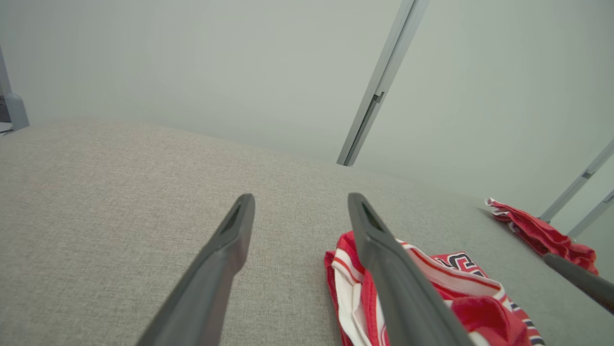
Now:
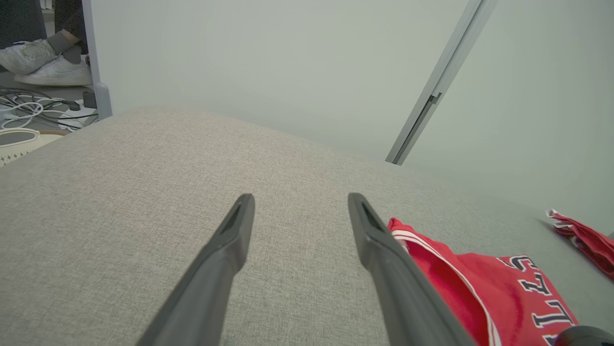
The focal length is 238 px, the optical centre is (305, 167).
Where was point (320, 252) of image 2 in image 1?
[245, 276]
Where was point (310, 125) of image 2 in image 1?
[257, 130]
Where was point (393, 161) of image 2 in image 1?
[343, 162]
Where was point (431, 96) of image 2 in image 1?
[375, 95]
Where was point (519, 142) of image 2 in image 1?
[459, 135]
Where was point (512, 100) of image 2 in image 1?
[449, 96]
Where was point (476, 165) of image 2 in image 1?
[422, 159]
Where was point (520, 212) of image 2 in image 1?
[461, 203]
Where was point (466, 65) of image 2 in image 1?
[405, 64]
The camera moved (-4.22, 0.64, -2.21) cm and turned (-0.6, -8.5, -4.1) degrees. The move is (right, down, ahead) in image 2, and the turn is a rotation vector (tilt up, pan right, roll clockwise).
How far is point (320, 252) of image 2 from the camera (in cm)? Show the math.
Match in image 1: (245, 276)
Lens distortion: small
Corrected for the turn = (245, 276) rotated by (0.6, 8.5, 4.1) degrees = (274, 267)
Disparity in x = 274 - 320 = -46 px
Pixels from centre = 274 - 305 = -31 px
Depth = (focal length × move right - pixels from centre × move ahead) / disparity = (238 × (-4.22) - (-31) × (-2.21)) / (-46) = (-1004.36 - 68.51) / (-46) = -1072.87 / (-46) = 23.3 cm
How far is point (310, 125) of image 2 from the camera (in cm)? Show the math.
Match in image 1: (257, 130)
Lens distortion: small
Corrected for the turn = (257, 130) rotated by (0.6, 8.5, 4.1) degrees = (296, 126)
Disparity in x = 296 - 310 = -14 px
Pixels from centre = 296 - 305 = -9 px
Depth = (focal length × move right - pixels from centre × move ahead) / disparity = (238 × (-4.22) - (-9) × (-2.21)) / (-14) = (-1004.36 - 19.89) / (-14) = -1024.25 / (-14) = 73.2 cm
